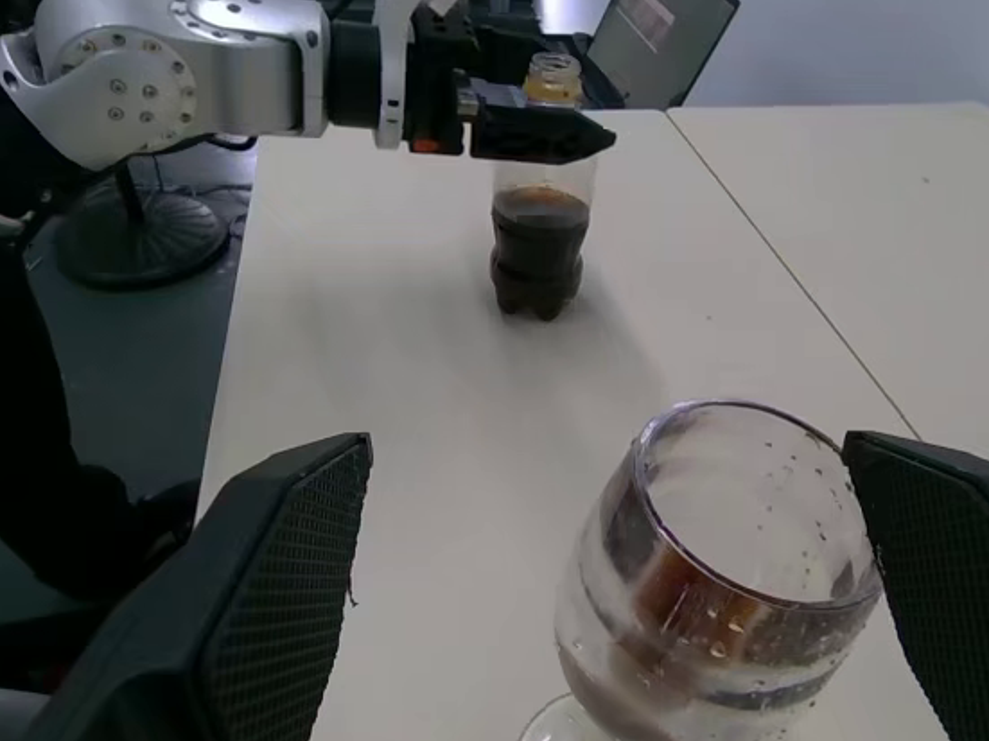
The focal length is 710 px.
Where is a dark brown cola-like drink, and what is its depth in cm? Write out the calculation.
Position in the image: (539, 221)
Endpoints: (496, 245), (581, 258)
Size in pixels = √((581 − 496)² + (258 − 245)²) = 86 px
True size ≈ 5.1 cm
Depth = focal length × true size / size in pixels = 710 × 5.1 / 86 = 42.1 cm
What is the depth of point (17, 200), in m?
0.306
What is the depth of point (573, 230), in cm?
40.7
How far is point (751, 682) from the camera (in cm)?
14.8
